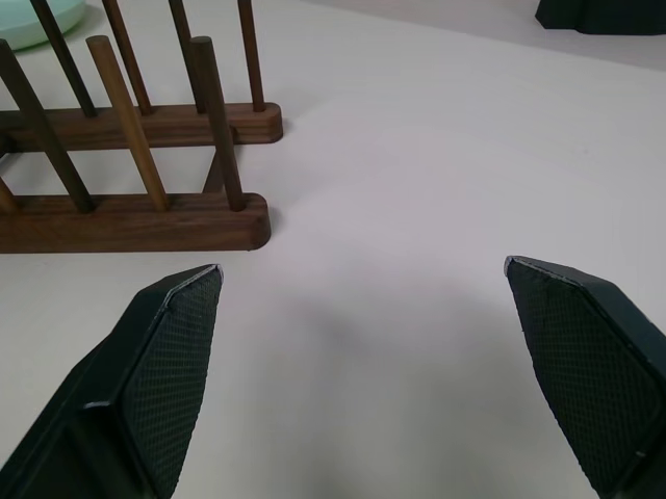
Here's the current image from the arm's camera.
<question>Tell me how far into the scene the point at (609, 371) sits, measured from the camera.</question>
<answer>Looks like 6.6 cm.</answer>
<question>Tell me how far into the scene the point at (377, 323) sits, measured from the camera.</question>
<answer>Looks like 16.9 cm.</answer>
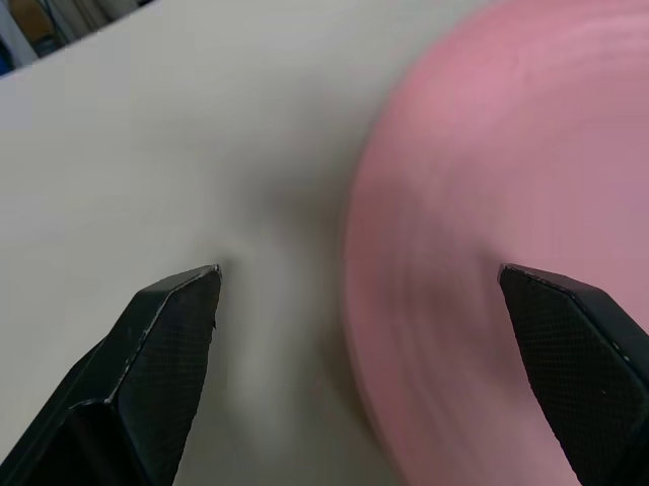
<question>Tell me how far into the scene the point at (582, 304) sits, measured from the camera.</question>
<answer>Looks like 7.2 cm.</answer>
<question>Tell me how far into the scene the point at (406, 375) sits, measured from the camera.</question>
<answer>Looks like 10.0 cm.</answer>
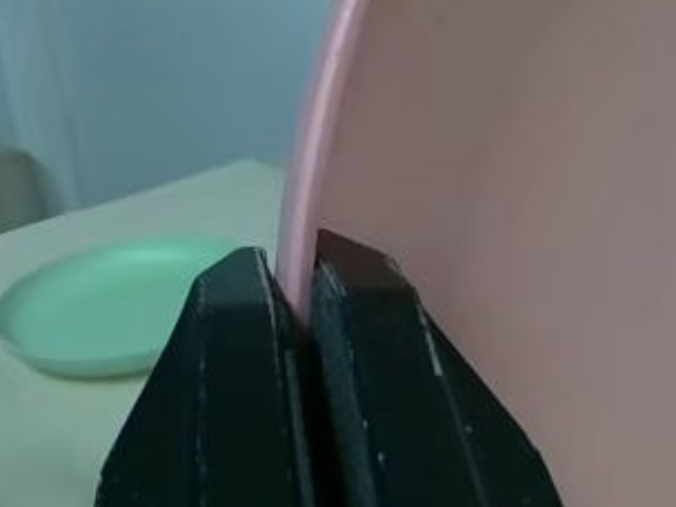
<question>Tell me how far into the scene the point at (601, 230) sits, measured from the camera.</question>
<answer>Looks like 12.7 cm.</answer>
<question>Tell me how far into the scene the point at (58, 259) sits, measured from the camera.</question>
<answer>Looks like 69.2 cm.</answer>
